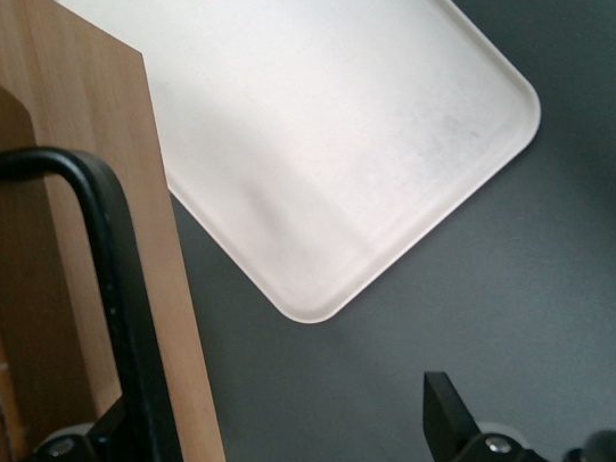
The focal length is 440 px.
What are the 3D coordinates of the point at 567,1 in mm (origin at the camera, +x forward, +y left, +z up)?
(327, -198, 175)

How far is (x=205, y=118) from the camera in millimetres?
385

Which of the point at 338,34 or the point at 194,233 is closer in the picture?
the point at 338,34

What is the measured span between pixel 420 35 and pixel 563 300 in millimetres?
245

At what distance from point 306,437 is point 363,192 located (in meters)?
0.232

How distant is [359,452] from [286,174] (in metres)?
0.260

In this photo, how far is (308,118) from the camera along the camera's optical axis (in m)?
0.371

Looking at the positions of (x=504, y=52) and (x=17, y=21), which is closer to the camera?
(x=17, y=21)

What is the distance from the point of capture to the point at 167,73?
386mm

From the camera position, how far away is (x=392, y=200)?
367 mm

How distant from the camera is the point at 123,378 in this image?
0.368ft

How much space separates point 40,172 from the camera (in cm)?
12.0

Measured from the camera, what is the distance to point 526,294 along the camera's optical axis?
35.7 centimetres

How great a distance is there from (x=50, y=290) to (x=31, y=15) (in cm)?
9.1

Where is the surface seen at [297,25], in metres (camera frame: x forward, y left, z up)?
(0.363, 0.008, 0.171)

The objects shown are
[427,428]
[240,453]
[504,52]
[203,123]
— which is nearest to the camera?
[427,428]

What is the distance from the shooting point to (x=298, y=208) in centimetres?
38.1

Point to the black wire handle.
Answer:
[118,287]
